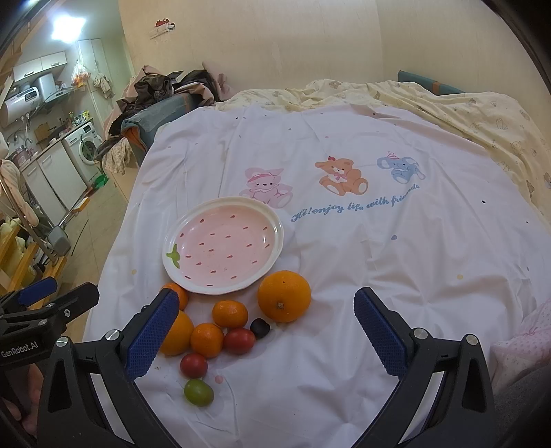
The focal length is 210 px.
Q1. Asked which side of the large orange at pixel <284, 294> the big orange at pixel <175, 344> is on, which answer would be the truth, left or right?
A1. Left

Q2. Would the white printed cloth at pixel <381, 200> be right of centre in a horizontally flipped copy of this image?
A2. No

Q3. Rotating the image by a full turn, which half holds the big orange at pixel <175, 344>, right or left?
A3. Left

